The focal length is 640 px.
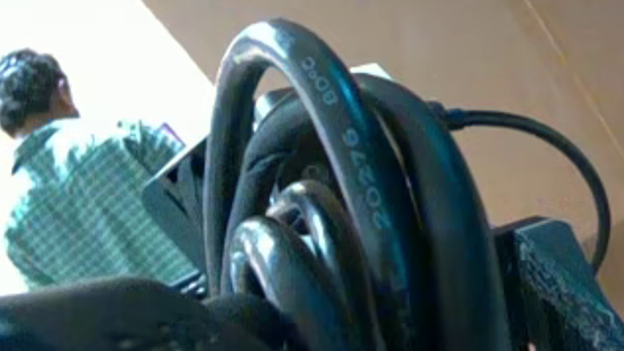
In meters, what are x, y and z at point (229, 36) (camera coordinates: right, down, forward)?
(-0.104, -0.182, 0.891)

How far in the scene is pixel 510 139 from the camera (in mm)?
862

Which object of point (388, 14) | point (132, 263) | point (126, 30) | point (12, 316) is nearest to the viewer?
point (12, 316)

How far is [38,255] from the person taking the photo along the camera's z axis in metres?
1.437

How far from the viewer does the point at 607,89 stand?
0.798 metres

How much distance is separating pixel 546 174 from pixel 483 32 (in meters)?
0.219

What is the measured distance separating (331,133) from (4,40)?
9.710 feet

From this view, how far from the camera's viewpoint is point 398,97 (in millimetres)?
105

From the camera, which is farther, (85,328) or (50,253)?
(50,253)

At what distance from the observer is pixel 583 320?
0.175 metres

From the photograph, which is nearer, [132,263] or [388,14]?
[388,14]

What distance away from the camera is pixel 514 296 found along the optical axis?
0.702 feet

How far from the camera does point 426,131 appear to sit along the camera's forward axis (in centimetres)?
9.8

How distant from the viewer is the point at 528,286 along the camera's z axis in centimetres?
20.3

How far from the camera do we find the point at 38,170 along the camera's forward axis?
144.0cm

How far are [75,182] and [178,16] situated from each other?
613mm

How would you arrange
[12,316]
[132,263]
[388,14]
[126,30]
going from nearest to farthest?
[12,316], [388,14], [132,263], [126,30]

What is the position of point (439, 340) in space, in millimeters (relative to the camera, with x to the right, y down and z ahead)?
(17, 22, 83)

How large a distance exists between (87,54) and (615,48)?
230.8 centimetres

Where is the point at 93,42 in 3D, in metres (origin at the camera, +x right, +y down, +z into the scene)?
(-0.829, -0.507, 2.678)

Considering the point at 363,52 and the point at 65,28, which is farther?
the point at 65,28

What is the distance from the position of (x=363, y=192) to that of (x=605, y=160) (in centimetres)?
83.7
